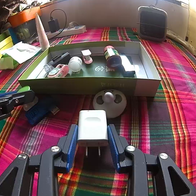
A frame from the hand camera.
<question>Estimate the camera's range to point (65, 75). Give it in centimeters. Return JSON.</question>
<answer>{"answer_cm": 21.7}</answer>
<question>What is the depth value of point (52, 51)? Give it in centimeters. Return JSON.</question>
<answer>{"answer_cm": 27.2}</answer>
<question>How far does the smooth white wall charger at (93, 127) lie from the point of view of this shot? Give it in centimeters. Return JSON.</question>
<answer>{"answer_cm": 11.6}</answer>
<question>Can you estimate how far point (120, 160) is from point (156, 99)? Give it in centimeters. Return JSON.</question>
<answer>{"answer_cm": 12.7}</answer>
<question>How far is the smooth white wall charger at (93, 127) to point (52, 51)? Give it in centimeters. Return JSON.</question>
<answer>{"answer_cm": 25.4}</answer>
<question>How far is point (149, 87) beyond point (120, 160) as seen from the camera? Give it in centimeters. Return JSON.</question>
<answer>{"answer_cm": 8.1}</answer>
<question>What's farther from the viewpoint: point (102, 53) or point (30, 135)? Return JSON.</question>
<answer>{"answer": "point (102, 53)"}</answer>
